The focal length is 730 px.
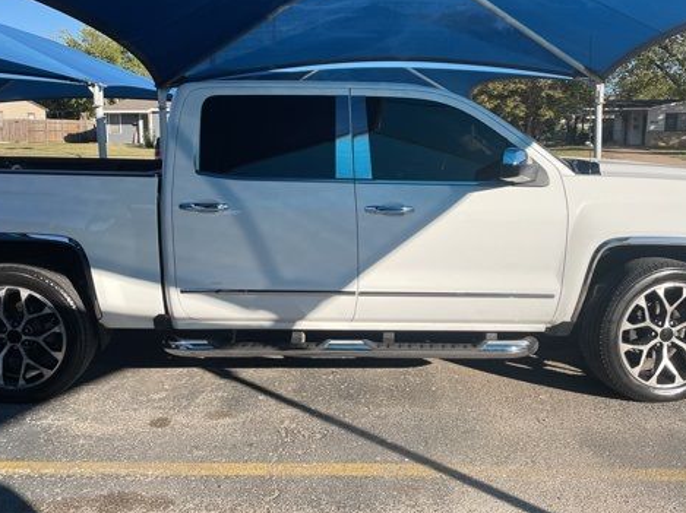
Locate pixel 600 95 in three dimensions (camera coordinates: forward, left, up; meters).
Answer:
(9.40, -3.28, 2.05)

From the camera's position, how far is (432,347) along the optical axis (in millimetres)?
4630

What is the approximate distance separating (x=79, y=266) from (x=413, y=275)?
214 centimetres

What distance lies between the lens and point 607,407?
471cm

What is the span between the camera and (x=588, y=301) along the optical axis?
4740 millimetres

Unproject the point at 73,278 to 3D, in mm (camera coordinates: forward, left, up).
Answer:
(4747, 1759, -144)

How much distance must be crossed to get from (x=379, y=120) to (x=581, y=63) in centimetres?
464

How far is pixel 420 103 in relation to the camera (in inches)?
184

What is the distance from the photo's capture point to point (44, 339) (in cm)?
464

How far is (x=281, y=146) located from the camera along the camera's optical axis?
4.63 meters

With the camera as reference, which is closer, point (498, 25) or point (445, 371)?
point (445, 371)

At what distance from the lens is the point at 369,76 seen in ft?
37.1

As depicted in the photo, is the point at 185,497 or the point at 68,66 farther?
the point at 68,66

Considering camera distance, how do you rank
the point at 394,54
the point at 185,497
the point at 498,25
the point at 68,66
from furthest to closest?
the point at 68,66, the point at 394,54, the point at 498,25, the point at 185,497

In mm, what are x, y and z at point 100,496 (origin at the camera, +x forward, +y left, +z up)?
(3598, 1205, -1191)

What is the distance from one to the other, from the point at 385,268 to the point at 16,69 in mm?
7900

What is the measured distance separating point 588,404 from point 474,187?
1599mm

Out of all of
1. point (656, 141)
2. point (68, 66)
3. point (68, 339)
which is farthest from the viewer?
point (656, 141)

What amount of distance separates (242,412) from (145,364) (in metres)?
1.22

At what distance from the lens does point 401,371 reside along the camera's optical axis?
5294 mm

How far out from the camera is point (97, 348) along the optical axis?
4.81 metres

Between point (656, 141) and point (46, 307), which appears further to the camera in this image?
point (656, 141)

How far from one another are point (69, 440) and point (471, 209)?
9.06 ft
